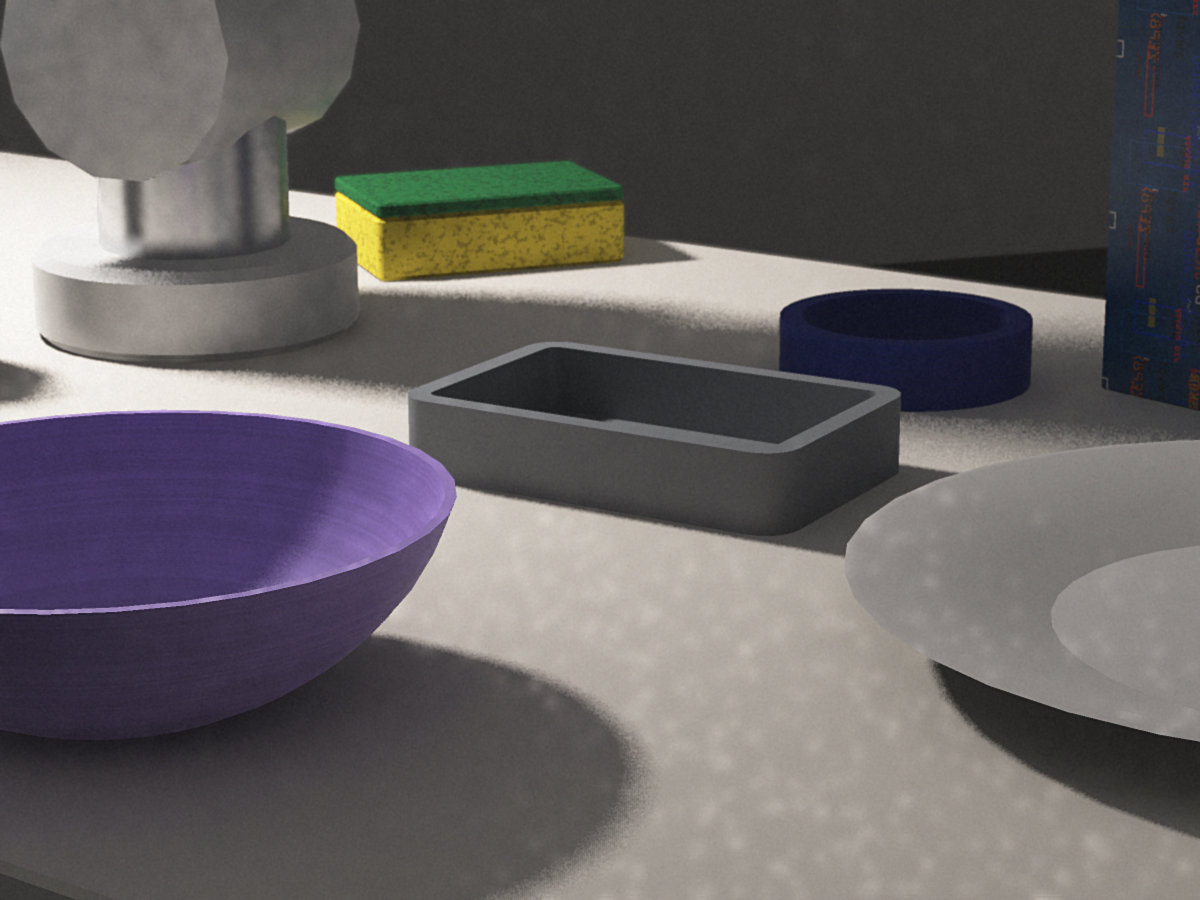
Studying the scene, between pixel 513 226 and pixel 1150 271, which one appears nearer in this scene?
pixel 1150 271

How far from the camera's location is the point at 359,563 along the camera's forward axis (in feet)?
2.09

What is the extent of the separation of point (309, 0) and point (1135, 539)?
42.3 centimetres

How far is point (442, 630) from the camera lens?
0.74 meters

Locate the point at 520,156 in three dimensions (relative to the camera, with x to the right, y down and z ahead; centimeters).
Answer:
(-11.6, -42.8, 395.0)

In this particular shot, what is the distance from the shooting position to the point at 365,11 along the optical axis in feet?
12.55

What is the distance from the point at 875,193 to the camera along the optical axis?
4139mm

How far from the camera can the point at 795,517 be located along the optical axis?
82.0 cm

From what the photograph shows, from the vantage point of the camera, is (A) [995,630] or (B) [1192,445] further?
(B) [1192,445]

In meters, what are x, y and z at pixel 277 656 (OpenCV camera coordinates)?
(-0.076, 0.048, 0.634)

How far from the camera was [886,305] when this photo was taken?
1029 mm

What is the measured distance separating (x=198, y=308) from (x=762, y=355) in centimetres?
21.4

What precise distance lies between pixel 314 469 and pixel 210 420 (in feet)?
0.12

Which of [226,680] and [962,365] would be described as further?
[962,365]

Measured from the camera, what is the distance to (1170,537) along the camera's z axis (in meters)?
0.80

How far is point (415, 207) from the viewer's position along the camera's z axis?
1160 mm

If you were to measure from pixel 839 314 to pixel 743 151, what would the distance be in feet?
10.04

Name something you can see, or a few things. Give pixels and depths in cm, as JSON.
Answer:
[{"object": "sponge", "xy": [481, 219], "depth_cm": 117.1}]
